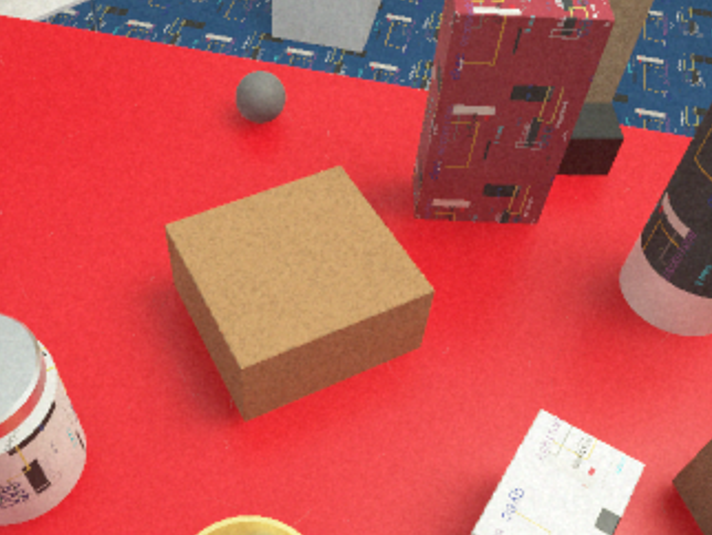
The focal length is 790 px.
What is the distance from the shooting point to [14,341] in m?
0.37

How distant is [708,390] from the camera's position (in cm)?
50.3

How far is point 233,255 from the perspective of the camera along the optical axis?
0.47 m

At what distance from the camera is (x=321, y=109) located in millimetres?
649

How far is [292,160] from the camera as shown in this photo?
1.996ft

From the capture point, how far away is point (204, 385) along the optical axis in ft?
1.56

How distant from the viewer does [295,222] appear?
19.11 inches

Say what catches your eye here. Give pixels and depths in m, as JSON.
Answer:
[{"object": "box", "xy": [547, 527], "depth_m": 0.361}]
